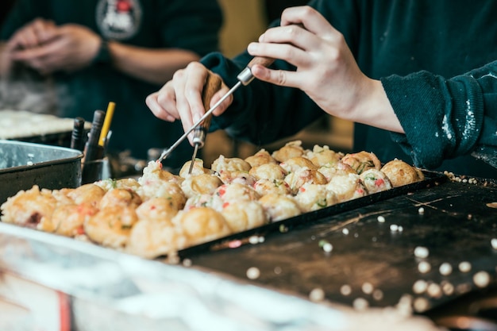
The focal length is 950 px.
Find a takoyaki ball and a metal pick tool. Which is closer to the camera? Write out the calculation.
Takoyaki ball: pixel (155, 239), depth ≈ 70.8 cm
Metal pick tool: pixel (241, 80), depth ≈ 90.3 cm
Compare the depths: 70.8 < 90.3
Answer: takoyaki ball
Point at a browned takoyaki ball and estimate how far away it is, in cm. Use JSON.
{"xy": [202, 225], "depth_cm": 72.6}
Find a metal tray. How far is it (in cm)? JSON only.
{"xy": [313, 215], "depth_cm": 79.2}
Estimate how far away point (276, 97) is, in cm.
123.4
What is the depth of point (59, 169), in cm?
91.6
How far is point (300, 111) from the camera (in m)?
1.282
